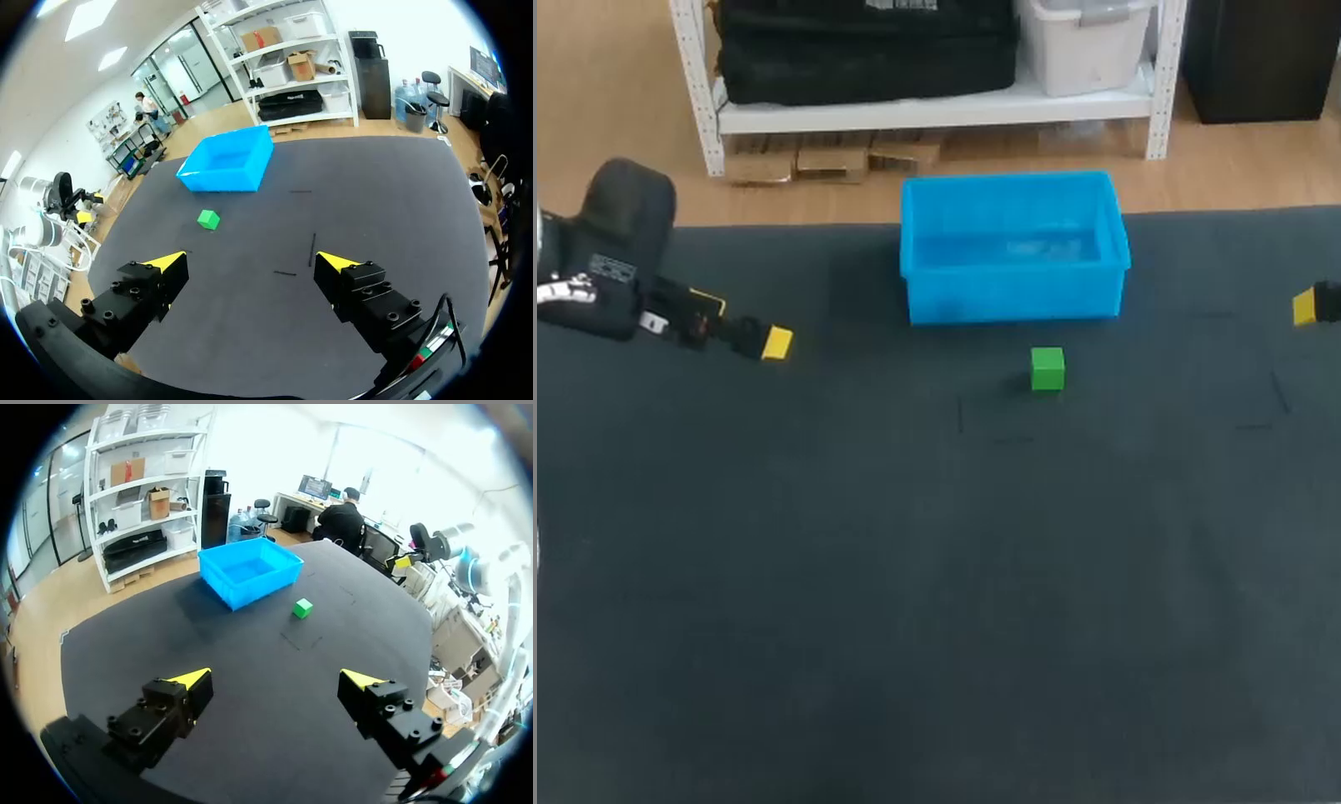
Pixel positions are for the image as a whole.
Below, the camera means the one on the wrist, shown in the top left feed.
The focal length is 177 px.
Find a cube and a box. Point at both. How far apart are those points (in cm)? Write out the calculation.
Cube: at (208, 219), depth ≈ 35.1 cm
Box: at (218, 178), depth ≈ 38.9 cm
Offset across the image ≈ 8.8 cm
Depth offset = 38.9 − 35.1 = 3.8 cm
Straight-line distance = √(offset across the image² + depth offset²) = √(8.8² + 3.8²) = 9.6 cm
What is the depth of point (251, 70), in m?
1.76
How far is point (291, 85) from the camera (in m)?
1.40
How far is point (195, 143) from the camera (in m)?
2.60
